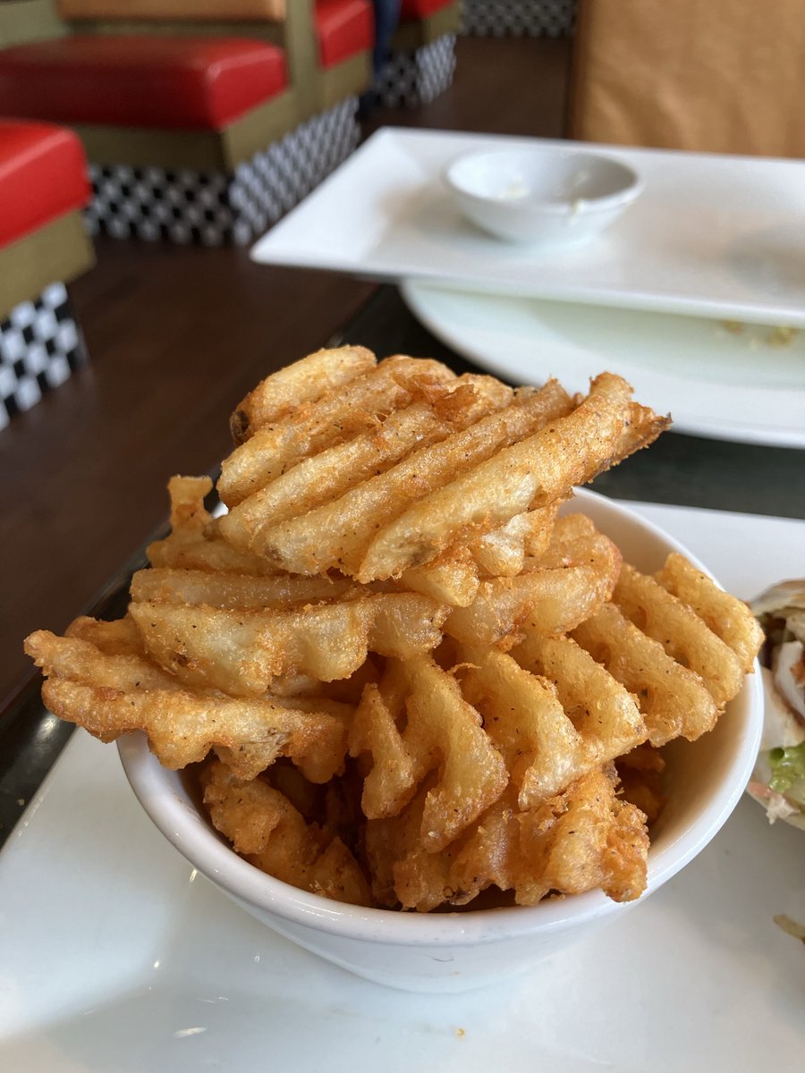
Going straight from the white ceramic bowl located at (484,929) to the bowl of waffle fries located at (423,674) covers 4.3 cm.
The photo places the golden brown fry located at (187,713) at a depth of 21.9 cm.
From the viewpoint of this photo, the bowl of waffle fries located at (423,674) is 22.6 cm away.
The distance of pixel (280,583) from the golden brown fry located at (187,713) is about 2.9 cm.
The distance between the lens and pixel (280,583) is 23.3 cm.
